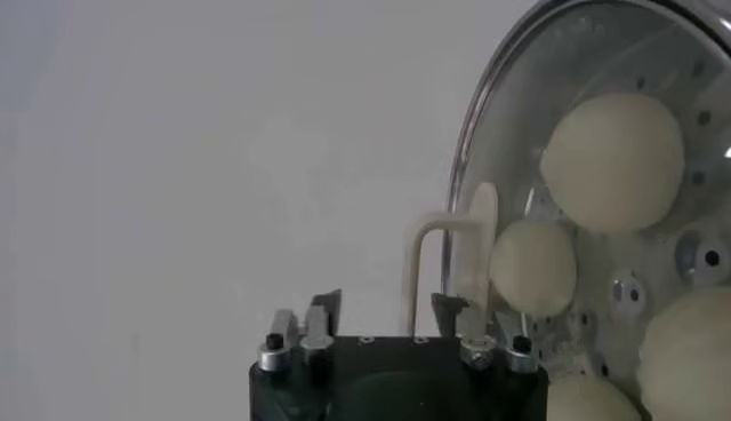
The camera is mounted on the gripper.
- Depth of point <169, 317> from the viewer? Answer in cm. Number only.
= 54.6
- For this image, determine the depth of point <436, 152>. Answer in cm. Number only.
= 50.7
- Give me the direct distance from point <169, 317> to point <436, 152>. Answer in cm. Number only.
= 45.0
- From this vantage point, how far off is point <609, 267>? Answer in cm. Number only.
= 23.5
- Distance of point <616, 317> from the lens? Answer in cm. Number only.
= 23.0
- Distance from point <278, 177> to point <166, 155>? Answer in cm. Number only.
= 14.7
